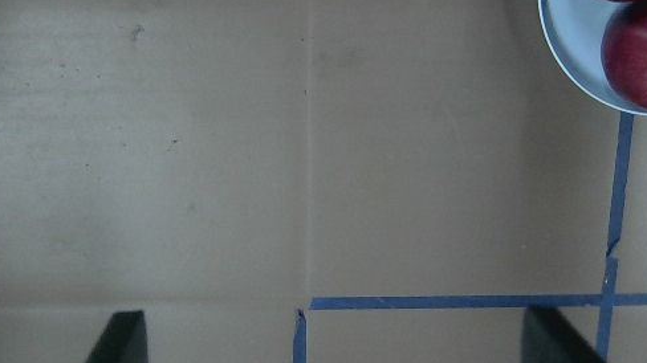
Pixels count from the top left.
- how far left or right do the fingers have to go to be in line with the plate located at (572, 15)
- Right by 18.7 cm.
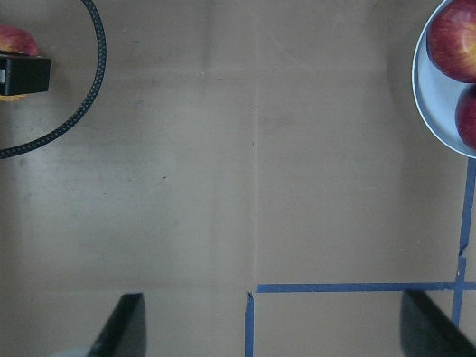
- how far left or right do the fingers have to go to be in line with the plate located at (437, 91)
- Right by 18.9 cm.
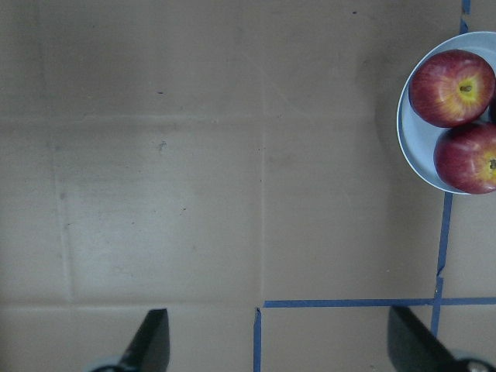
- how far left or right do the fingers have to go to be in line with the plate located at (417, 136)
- Right by 18.7 cm.
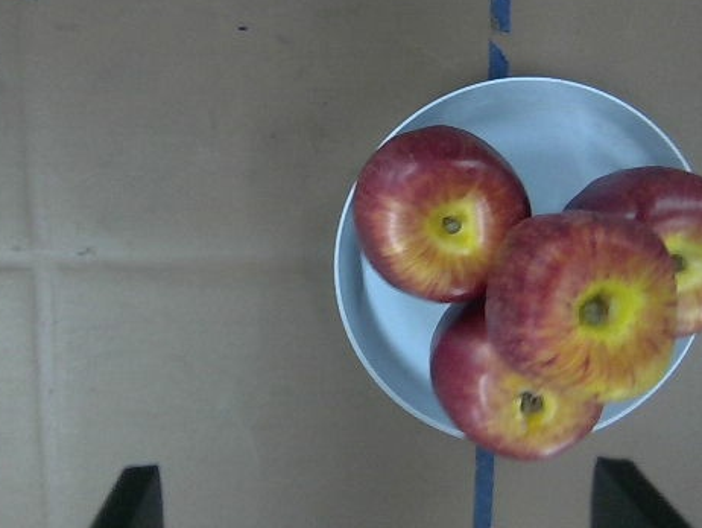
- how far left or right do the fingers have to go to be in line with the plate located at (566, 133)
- Right by 10.8 cm.
